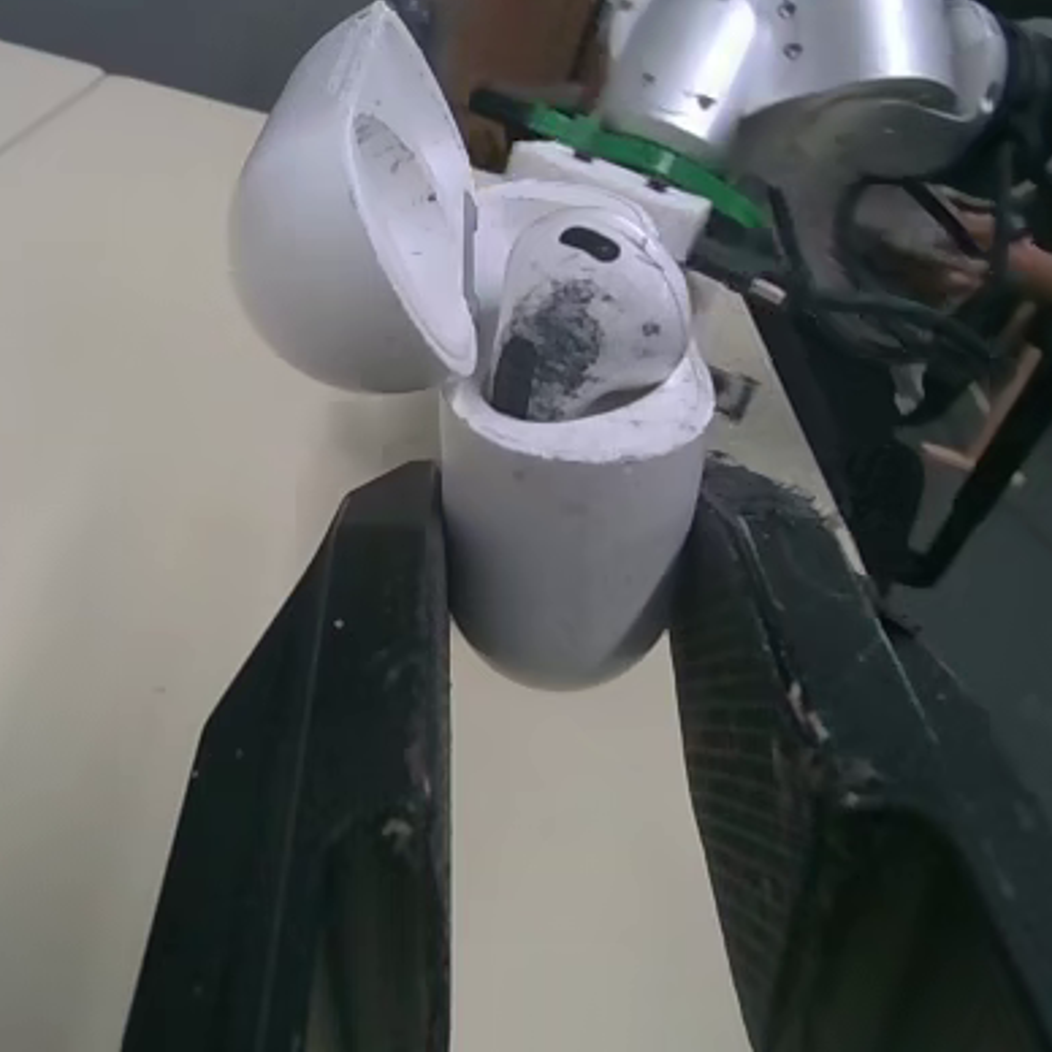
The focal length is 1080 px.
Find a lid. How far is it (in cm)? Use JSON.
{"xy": [351, 231], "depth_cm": 6.9}
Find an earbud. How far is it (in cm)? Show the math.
Pixel: (592, 307)
Endpoints: (579, 417), (612, 213)
Apparent span = sqrt((612 - 579)**2 + (417 - 213)**2) = 207 px
True span ~ 1.5 cm
Distance = focal length * true span / apparent span = 1080 * 1.5 / 207 = 7.8 cm
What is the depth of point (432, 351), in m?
0.074
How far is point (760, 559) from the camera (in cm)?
7.3
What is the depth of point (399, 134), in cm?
8.0
